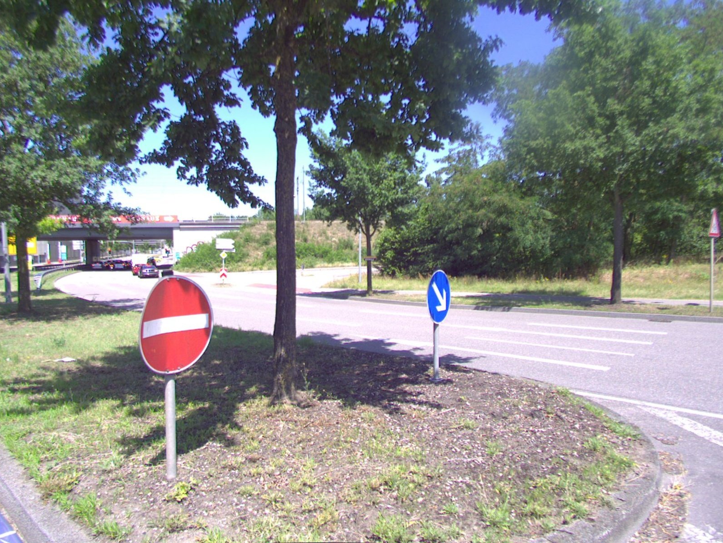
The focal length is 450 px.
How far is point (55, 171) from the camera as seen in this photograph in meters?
9.92

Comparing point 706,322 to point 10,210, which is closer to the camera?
point 10,210

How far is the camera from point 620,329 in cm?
1059

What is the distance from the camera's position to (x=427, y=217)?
29824 mm

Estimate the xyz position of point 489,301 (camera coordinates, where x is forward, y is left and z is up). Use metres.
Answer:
(16.92, -4.66, -1.07)

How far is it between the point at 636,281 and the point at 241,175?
19.5 metres

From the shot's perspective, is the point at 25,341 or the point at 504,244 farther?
the point at 504,244

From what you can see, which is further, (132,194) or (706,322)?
(132,194)

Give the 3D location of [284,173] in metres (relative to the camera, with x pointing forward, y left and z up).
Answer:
(4.21, 0.73, 0.90)

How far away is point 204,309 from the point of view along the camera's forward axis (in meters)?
16.0

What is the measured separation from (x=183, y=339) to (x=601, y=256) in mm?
22697

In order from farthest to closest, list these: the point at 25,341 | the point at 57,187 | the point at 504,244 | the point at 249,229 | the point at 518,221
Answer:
the point at 249,229, the point at 504,244, the point at 518,221, the point at 57,187, the point at 25,341

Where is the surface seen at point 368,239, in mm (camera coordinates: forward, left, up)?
(66139, -988, 4559)

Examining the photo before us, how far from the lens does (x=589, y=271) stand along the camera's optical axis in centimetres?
2507

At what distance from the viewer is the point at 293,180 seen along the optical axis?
426 cm

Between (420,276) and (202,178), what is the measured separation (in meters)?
22.1

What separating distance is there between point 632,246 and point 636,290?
41.2 ft

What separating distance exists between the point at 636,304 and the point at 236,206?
42.8 feet

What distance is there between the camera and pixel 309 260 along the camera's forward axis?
56192mm

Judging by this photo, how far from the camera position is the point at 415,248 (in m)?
32.8

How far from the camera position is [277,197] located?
4241 millimetres

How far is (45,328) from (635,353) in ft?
38.7

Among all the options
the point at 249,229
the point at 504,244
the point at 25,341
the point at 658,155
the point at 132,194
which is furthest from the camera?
the point at 249,229
